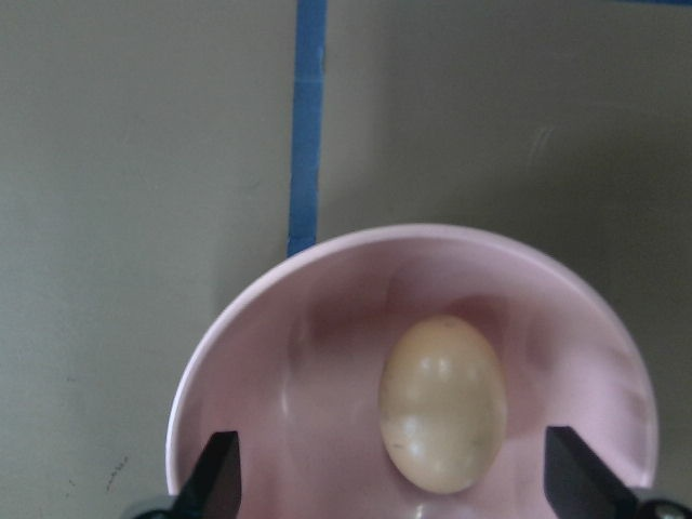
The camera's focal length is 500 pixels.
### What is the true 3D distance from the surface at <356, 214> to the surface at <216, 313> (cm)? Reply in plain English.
Straight line: 6.2 cm.

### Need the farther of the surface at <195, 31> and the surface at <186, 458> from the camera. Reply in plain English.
The surface at <195, 31> is the farther one.

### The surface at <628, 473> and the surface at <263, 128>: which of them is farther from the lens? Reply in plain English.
The surface at <263, 128> is the more distant one.

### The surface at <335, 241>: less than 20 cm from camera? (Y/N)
Y

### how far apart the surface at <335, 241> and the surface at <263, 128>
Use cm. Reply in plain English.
Looks like 6.8 cm.

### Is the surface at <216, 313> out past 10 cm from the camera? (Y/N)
Y

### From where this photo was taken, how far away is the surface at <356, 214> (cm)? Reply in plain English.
Roughly 17.7 cm from the viewpoint.

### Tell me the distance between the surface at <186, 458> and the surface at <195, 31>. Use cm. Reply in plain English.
~13.4 cm

